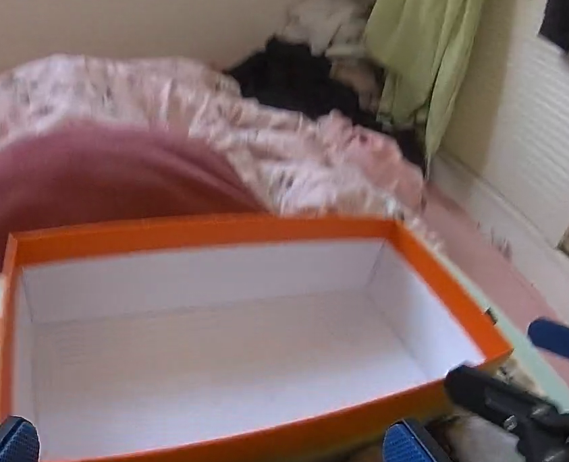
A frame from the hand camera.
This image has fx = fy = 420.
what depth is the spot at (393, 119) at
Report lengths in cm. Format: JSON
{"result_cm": 122.1}
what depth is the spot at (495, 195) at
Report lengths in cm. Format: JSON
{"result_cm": 103.0}
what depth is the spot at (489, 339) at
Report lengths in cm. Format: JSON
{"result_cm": 20.9}
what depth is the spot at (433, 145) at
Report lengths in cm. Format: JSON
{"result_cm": 109.7}
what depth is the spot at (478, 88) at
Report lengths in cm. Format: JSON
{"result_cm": 103.5}
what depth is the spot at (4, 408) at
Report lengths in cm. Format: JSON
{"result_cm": 10.7}
